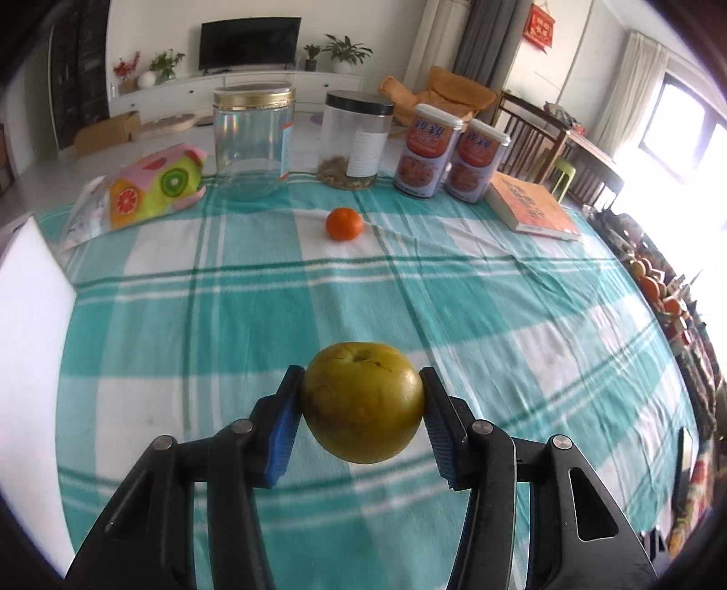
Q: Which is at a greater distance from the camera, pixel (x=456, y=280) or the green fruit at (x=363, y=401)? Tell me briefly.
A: Pixel (x=456, y=280).
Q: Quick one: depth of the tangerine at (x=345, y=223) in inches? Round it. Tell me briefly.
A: 10 inches or so.
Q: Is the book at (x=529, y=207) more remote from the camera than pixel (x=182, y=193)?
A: yes
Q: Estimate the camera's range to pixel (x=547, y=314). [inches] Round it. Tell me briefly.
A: Roughly 11 inches from the viewpoint.
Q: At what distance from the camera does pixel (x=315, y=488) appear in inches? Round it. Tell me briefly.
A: Roughly 5 inches from the viewpoint.
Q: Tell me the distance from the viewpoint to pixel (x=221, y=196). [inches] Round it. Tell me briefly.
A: I'd estimate 11 inches.
